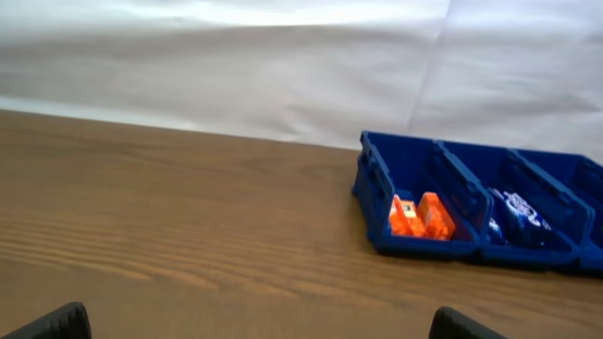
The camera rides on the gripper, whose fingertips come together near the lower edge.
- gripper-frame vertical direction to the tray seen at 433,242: Down.
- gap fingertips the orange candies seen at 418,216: 14.6 in.
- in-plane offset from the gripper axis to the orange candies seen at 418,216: Right by 6.9 in, down by 5.1 in.
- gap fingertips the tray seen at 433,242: 12.4 in.
